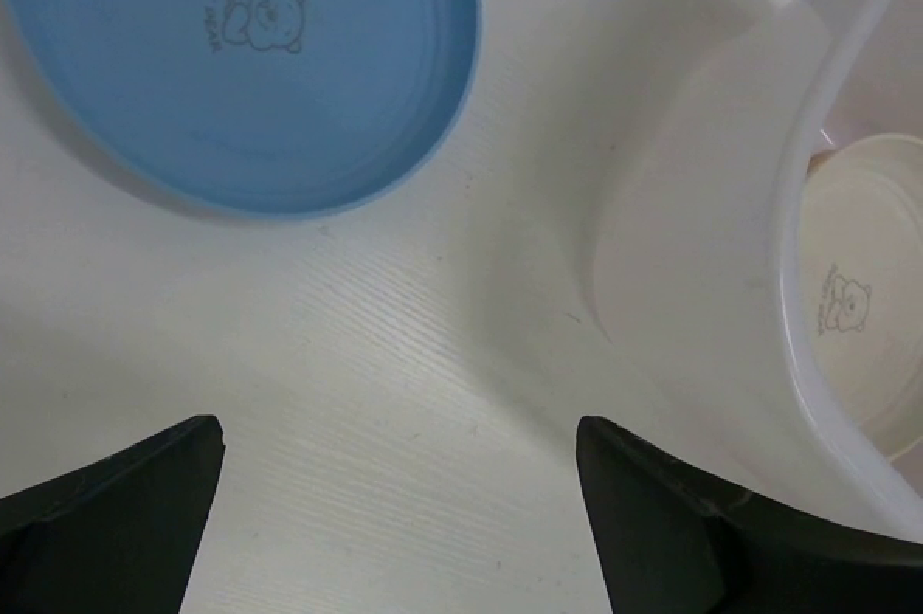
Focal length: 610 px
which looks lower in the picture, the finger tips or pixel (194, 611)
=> pixel (194, 611)
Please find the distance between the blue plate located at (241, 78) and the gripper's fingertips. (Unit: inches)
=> 8.1 inches
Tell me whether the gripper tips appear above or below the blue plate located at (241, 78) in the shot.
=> below
